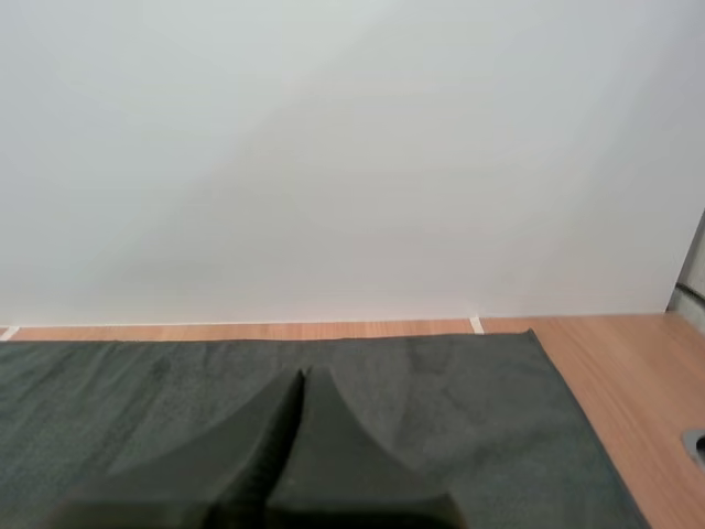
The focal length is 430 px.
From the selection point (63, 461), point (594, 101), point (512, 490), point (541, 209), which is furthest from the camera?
point (541, 209)

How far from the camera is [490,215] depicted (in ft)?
1.66

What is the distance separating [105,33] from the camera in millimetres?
376

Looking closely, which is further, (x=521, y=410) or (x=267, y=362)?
(x=267, y=362)

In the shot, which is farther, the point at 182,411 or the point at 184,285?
the point at 184,285

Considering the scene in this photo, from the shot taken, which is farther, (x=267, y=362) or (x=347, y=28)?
(x=267, y=362)

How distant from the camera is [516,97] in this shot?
43.6cm

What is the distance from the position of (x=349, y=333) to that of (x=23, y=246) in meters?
0.38

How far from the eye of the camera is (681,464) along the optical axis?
36.6cm

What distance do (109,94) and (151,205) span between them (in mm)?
116

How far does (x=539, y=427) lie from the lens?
0.39m

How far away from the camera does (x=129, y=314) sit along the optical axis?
0.54 meters

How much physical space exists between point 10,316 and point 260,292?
1.023 ft

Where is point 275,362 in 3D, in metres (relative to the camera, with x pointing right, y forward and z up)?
(-0.090, 0.485, -0.107)

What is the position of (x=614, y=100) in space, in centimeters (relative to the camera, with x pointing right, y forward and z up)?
(27.1, 44.6, 17.5)

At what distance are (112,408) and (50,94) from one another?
31.2cm

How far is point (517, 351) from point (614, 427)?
0.11 m

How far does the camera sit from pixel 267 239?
0.50 m

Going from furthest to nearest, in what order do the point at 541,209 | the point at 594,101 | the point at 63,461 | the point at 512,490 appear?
1. the point at 541,209
2. the point at 594,101
3. the point at 63,461
4. the point at 512,490

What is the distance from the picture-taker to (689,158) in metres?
0.49

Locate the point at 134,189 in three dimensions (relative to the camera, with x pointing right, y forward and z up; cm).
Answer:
(-23.5, 45.4, 8.4)

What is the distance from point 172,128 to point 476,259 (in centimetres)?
37.4

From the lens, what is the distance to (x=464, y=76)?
0.42 metres
